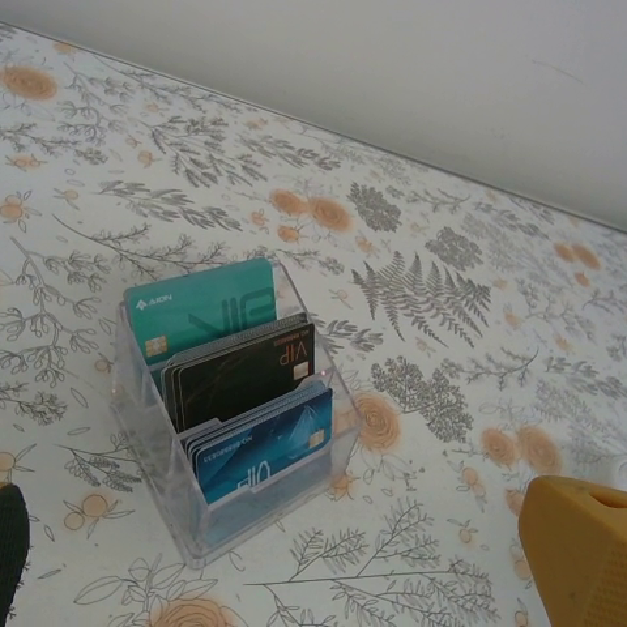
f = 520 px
[request] Which side of the image centre is crowded by the card holder at column 207, row 529, right or left?
[reply] left
[request] Should a person facing the camera turn right to look at the teal credit card at column 192, row 310?
[reply] yes
